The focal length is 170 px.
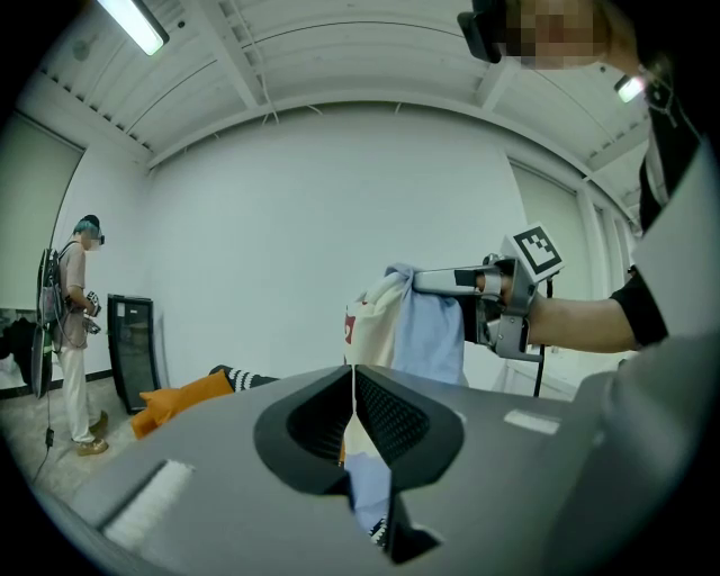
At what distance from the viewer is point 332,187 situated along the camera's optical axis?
3.179 feet

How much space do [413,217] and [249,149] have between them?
1459mm

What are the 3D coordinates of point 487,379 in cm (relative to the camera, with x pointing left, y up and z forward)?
(-74.7, -54.1, 77.6)

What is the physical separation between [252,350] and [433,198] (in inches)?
55.34

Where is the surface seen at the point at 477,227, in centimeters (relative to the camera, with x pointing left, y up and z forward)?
(-66.7, 33.4, 81.7)

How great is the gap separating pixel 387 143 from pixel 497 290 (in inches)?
46.27

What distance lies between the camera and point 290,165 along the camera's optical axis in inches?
39.71

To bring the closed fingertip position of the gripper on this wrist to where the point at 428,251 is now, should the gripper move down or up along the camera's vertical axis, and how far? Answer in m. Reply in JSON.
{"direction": "up", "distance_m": 0.237}

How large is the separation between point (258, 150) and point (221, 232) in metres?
0.741

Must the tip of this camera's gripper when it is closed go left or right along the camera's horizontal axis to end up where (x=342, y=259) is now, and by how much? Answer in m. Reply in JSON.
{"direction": "left", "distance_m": 0.101}

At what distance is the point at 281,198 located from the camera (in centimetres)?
99.2

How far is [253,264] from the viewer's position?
0.968 metres

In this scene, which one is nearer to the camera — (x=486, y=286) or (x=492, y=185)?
(x=486, y=286)

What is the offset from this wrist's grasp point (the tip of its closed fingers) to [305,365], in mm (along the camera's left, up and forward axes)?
(316, -397, 791)

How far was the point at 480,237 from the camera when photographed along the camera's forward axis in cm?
81.0

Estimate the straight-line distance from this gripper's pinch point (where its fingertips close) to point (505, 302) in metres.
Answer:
0.183

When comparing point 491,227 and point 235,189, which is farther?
point 235,189

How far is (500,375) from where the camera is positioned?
76.7 cm

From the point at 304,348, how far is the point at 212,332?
709 mm

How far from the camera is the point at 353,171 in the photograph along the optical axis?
0.950m

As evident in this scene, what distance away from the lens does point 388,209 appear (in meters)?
0.883

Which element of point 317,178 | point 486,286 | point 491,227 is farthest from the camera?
point 317,178

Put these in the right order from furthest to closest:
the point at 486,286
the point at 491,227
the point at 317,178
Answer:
1. the point at 317,178
2. the point at 491,227
3. the point at 486,286

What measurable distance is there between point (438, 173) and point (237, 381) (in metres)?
1.739

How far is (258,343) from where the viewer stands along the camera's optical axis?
0.928m

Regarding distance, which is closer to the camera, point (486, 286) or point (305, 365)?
point (486, 286)

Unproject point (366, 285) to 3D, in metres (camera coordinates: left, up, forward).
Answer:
(-0.038, 0.009, 0.916)
